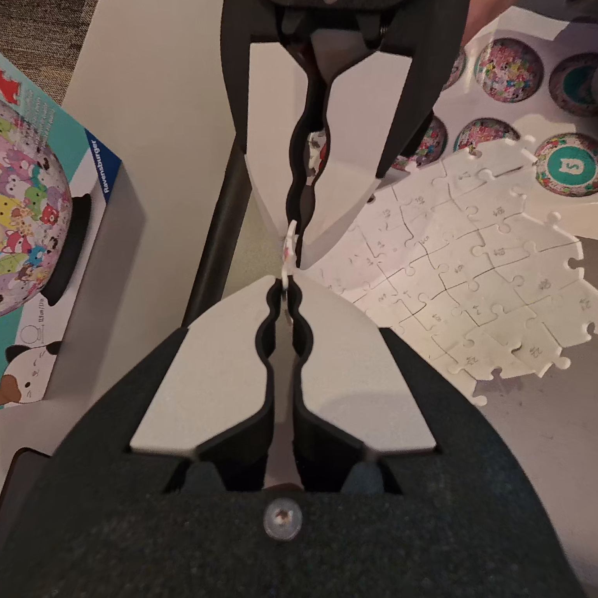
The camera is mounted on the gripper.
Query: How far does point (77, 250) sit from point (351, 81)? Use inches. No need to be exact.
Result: ~8 in
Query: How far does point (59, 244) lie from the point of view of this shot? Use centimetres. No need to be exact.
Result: ~21 cm
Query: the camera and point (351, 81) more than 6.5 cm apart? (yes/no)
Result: yes
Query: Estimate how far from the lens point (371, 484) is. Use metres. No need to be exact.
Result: ~0.06 m
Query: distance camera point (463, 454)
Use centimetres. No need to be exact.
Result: ~6 cm
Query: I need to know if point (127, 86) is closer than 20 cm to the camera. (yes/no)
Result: no
